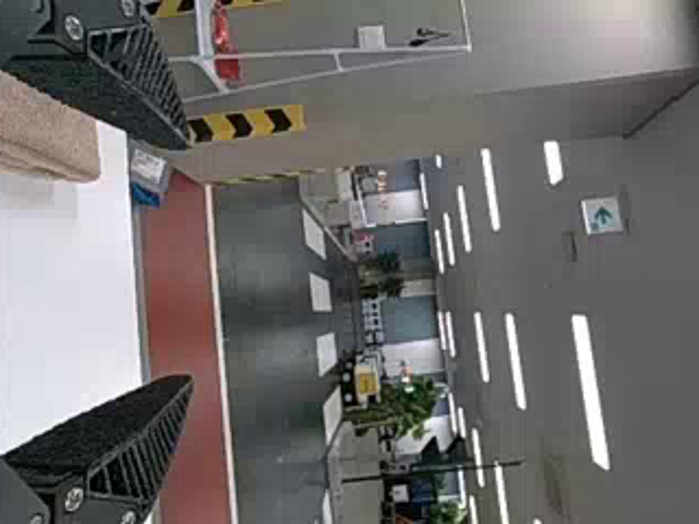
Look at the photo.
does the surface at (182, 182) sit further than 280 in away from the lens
nope
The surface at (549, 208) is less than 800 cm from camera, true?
yep
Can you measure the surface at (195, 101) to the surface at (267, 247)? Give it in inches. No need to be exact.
102 in
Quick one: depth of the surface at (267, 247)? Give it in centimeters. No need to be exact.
478 cm
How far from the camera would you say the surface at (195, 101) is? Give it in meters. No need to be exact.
2.27 m
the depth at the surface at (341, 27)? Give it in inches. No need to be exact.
89 in
